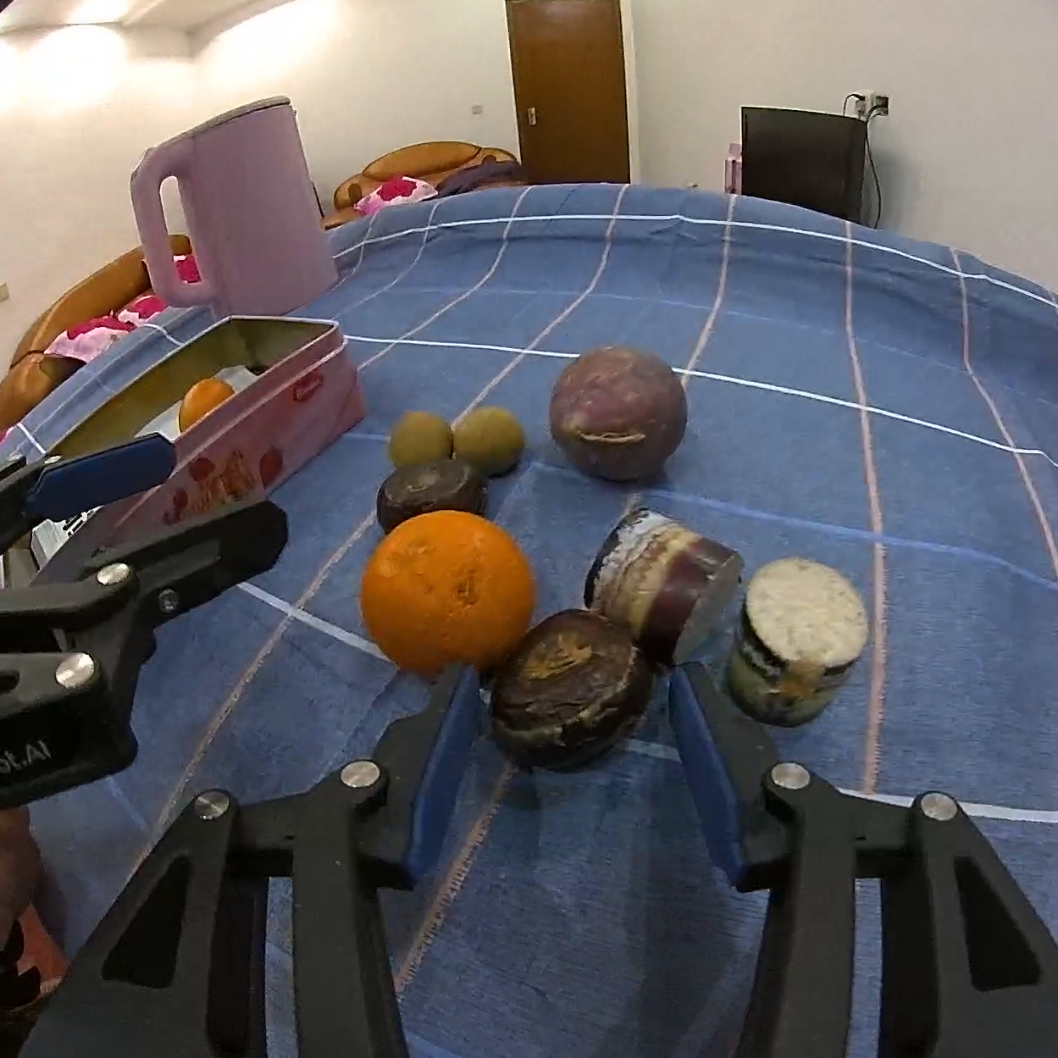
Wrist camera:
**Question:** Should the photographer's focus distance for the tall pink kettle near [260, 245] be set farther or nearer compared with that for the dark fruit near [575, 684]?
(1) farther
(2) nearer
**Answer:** (1)

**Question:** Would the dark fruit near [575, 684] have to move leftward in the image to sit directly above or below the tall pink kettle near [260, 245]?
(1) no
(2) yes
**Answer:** (2)

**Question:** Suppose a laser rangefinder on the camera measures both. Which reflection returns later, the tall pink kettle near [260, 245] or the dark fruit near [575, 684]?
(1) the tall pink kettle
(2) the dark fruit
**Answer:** (1)

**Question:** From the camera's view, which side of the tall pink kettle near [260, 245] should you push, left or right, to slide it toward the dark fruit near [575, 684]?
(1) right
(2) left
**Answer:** (2)

